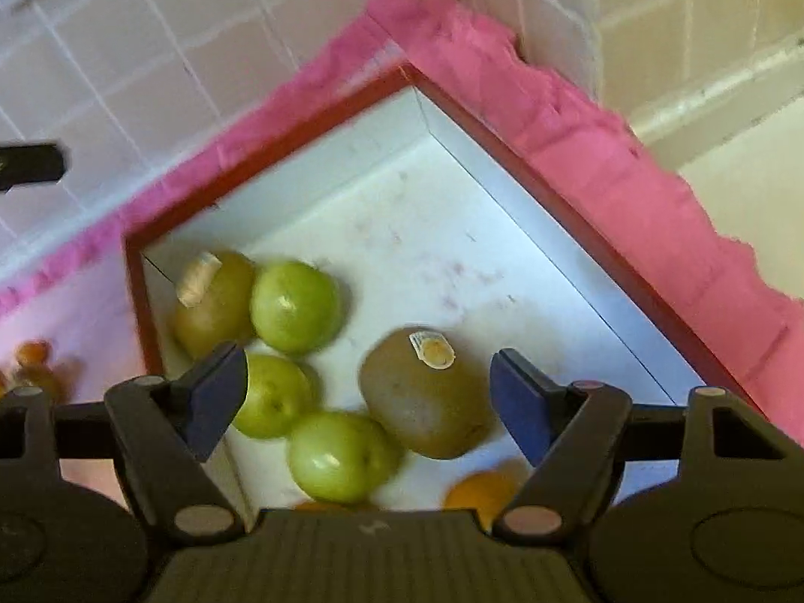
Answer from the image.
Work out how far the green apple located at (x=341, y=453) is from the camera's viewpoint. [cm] Estimated at 23.4 cm.
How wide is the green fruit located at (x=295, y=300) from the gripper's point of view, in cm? 4.9 cm or so.
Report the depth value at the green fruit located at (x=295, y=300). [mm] The camera is 294 mm from the green fruit located at (x=295, y=300).
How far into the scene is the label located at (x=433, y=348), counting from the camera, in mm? It's about 244 mm away.
